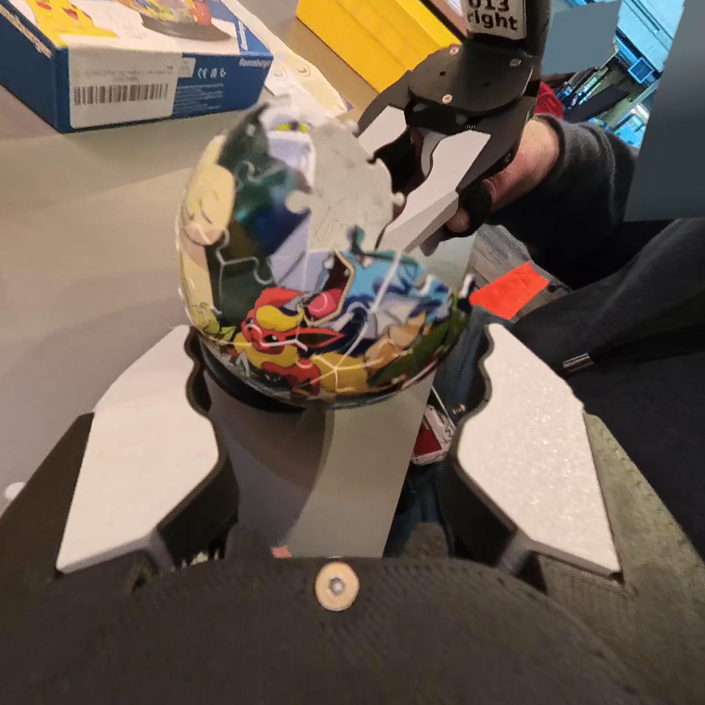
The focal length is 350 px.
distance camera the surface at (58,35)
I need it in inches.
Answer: 6.5 inches or so.
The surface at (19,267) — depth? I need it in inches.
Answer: I'd estimate 5.8 inches.
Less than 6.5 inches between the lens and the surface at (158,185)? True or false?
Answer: False
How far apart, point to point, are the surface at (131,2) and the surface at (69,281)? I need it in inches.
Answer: My estimate is 7.8 inches.
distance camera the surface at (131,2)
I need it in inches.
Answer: It's roughly 8.4 inches from the lens.
